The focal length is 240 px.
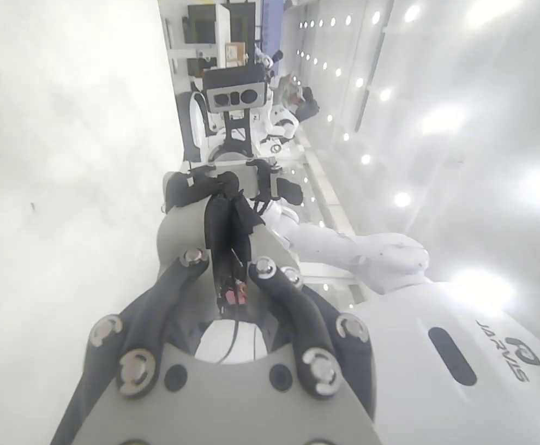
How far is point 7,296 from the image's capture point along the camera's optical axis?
7.31 inches

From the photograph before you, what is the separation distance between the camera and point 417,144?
15.890 feet

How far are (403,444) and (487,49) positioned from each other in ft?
17.229

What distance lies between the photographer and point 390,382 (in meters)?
0.371

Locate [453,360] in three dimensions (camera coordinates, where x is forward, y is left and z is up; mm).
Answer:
(372, -232, -176)

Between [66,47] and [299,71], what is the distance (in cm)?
682.7

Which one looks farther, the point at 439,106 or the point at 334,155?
the point at 334,155

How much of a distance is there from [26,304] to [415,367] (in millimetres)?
468

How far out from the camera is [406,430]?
0.338m

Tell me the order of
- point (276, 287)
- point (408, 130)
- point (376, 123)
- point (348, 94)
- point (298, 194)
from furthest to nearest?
point (348, 94) > point (376, 123) > point (408, 130) > point (298, 194) > point (276, 287)

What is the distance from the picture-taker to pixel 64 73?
232 mm

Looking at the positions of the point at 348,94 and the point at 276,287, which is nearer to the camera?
the point at 276,287

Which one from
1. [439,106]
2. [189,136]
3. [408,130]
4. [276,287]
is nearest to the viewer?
[276,287]

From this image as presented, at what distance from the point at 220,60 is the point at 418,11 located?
4.876m

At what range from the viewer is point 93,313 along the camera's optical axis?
0.990 feet

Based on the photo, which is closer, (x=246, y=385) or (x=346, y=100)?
(x=246, y=385)

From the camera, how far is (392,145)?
17.381 feet

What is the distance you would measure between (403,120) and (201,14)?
4.186 meters

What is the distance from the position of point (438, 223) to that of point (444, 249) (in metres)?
0.435

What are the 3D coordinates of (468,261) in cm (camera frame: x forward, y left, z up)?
(431.0, -298.1, -55.9)

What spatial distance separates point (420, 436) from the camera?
33.3cm

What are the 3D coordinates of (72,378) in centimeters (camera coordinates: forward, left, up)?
(27.1, 23.5, -18.4)

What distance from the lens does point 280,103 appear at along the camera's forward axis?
2.353 m
